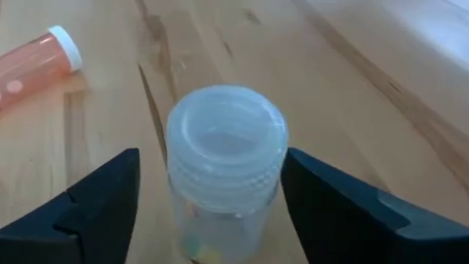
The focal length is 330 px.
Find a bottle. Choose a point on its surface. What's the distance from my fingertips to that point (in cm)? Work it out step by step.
Where the fingertips would meet: at (218, 164), depth ~ 10.9 cm
Bottle: at (226, 135), depth ~ 9.8 cm
Forward = object depth - fingertip depth = 9.8 - 10.9 = -1.1 cm
Right of the fingertips ~ 0.1 cm
Down from the fingertips ~ -1.0 cm
Total distance = sqrt(forward**2 + right**2 + down**2) = sqrt((-1.1)**2 + 0.1**2 + (-1.0)**2) = 1.5 cm
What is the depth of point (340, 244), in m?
0.07
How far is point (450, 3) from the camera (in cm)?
26.9
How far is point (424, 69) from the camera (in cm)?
21.4
